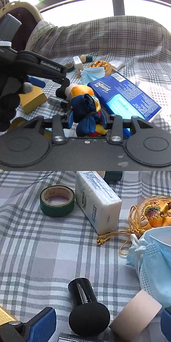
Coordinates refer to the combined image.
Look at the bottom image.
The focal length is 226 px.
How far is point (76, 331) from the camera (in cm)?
19.6
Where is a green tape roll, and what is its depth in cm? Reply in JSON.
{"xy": [57, 201], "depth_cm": 30.5}
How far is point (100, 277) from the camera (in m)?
0.252
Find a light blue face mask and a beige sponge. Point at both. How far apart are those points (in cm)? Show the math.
Light blue face mask: pixel (169, 264), depth ≈ 22.5 cm
Beige sponge: pixel (135, 316), depth ≈ 18.7 cm
Difference in the image plane ≈ 5.8 cm
Depth difference = 22.5 − 18.7 = 3.8 cm
Distance = √(difference in the image plane² + depth difference²) = √(5.8² + 3.8²) = 6.9 cm
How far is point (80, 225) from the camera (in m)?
0.288
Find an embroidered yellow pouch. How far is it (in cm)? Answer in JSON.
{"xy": [164, 213], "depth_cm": 26.5}
